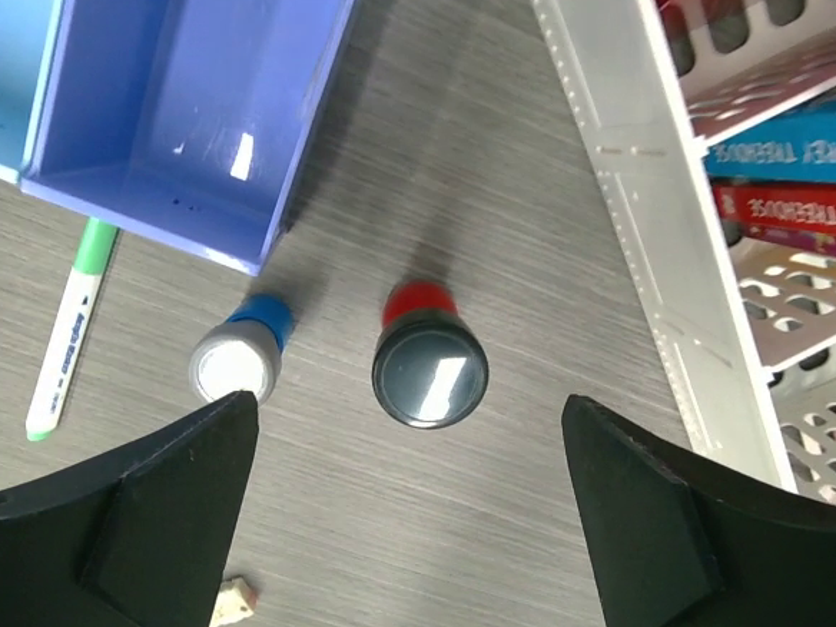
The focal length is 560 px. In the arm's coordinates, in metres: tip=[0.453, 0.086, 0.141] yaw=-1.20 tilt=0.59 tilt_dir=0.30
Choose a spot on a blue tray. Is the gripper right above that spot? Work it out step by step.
Blue tray: at (183, 93)
Spot straight below the gripper: (402, 347)
Gap right in the picture ≈ -0.089 m
Gap up in the picture ≈ 0.088 m
Picture right, in the arm's axes = (cos(yaw), sin(yaw)) = (cos(-1.20), sin(-1.20)) = (0.362, -0.932)
Picture up, in the arm's axes = (-sin(yaw), cos(yaw)) = (0.932, 0.362)
Move = gap right · picture right + gap up · picture up = -0.089 · (0.362, -0.932) + 0.088 · (0.932, 0.362) = (0.050, 0.115) m
Target = tip + move = (0.453, 0.086) + (0.050, 0.115) = (0.503, 0.201) m
Distance to move = √(0.050² + 0.115²) = 0.125 m
Lined up (within 0.02 m)? 0.125 ≥ 0.02, so no
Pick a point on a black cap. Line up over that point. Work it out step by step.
Black cap: at (430, 375)
Spot straight below the gripper: (402, 347)
Gap right in the picture ≈ 0.010 m
Gap up in the picture ≈ -0.010 m
Picture right, in the arm's axes = (cos(yaw), sin(yaw)) = (cos(-1.20), sin(-1.20)) = (0.362, -0.932)
Picture up, in the arm's axes = (-sin(yaw), cos(yaw)) = (0.932, 0.362)
Move = gap right · picture right + gap up · picture up = 0.010 · (0.362, -0.932) + (-0.010) · (0.932, 0.362) = (-0.006, -0.013) m
Target = tip + move = (0.453, 0.086) + (-0.006, -0.013) = (0.447, 0.073) m
Distance to move = √((-0.006)² + (-0.013)²) = 0.014 m
Lined up before moving (within 0.02 m)? 0.014 < 0.02, so yes
